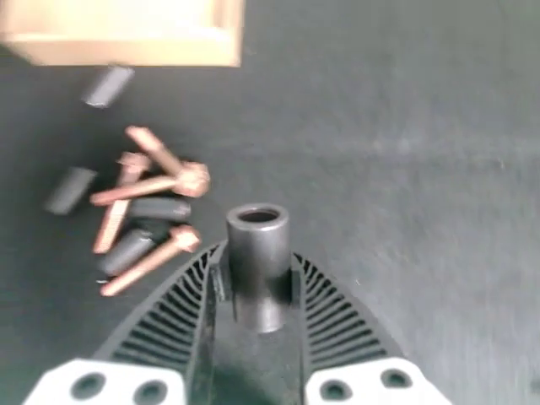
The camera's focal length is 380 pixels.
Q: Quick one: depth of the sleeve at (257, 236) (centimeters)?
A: The depth is 11.6 centimeters.
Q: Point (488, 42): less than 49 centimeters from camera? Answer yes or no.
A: Yes.
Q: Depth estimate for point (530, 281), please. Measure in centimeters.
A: Close to 28.1 centimeters.
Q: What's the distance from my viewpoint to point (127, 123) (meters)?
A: About 0.303 meters.
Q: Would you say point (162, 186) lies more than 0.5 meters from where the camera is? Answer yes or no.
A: No.
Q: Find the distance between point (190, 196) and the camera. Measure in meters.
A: Roughly 0.289 meters.
